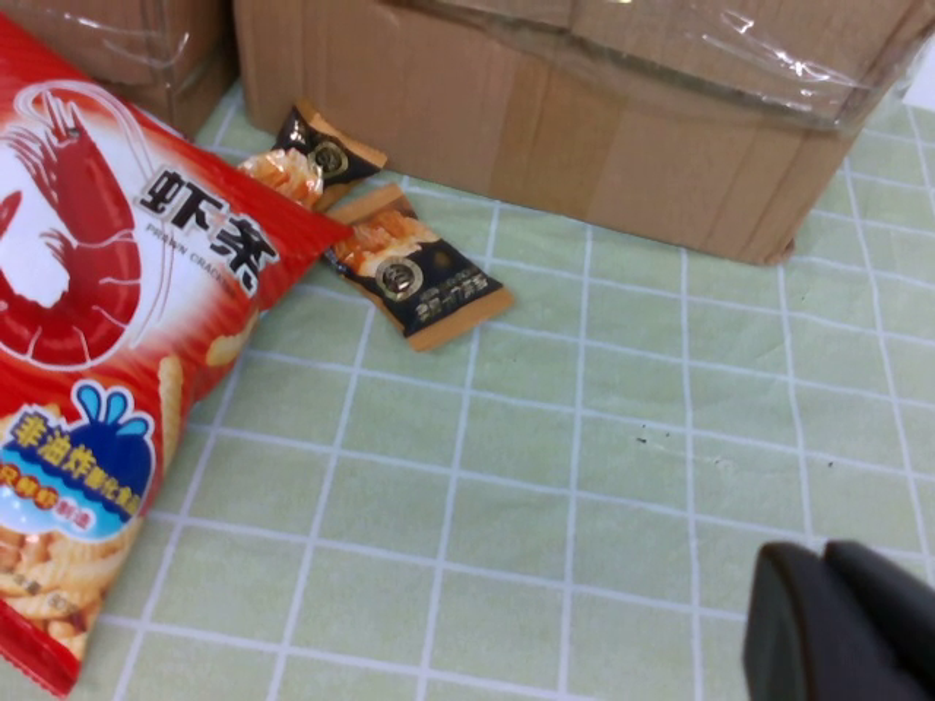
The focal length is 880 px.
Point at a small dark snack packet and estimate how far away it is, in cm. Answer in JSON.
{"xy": [433, 292], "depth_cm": 38.8}
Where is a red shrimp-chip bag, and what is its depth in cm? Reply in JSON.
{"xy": [148, 254], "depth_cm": 30.9}
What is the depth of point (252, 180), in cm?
36.2
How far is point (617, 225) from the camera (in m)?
0.448
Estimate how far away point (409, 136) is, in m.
0.434
